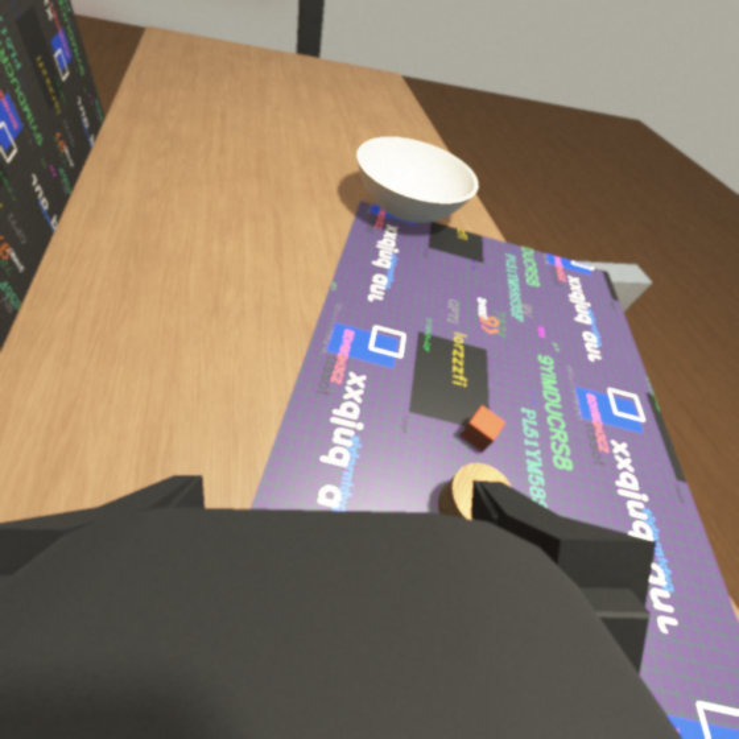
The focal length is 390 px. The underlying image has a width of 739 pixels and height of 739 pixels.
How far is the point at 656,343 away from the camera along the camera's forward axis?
82.70 inches

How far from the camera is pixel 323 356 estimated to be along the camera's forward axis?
369 mm

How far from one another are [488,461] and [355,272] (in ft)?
0.834

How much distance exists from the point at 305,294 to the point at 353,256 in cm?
9.3

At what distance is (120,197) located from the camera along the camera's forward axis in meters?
0.449

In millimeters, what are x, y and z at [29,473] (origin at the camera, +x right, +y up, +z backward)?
(-226, -69, -259)

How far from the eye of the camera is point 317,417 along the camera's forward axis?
0.328 meters

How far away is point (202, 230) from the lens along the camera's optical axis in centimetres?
44.3

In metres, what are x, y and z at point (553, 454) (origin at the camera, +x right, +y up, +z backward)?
(0.167, -0.077, -0.355)

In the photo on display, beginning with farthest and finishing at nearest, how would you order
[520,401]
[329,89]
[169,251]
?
1. [329,89]
2. [169,251]
3. [520,401]

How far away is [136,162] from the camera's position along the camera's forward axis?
49.6 cm

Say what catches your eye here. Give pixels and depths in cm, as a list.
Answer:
- bowl (415, 178): 58.9 cm
- block (482, 429): 32.5 cm

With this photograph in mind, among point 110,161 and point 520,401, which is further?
point 110,161

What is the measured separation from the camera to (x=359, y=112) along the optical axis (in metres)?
0.743

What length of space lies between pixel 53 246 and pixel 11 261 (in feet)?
0.805

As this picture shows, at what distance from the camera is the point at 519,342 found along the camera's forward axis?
43.8 centimetres

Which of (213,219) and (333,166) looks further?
(333,166)

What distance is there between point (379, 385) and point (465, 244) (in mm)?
285
